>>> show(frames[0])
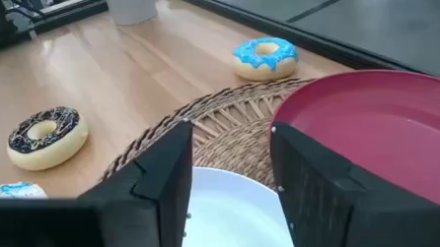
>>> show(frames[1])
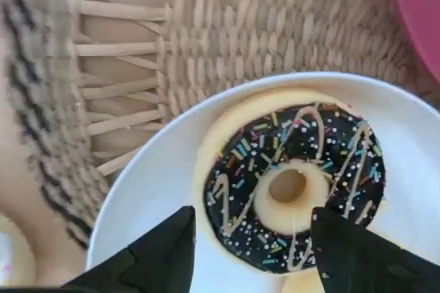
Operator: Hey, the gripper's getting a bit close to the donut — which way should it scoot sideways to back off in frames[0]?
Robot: right
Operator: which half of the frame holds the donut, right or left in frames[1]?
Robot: right
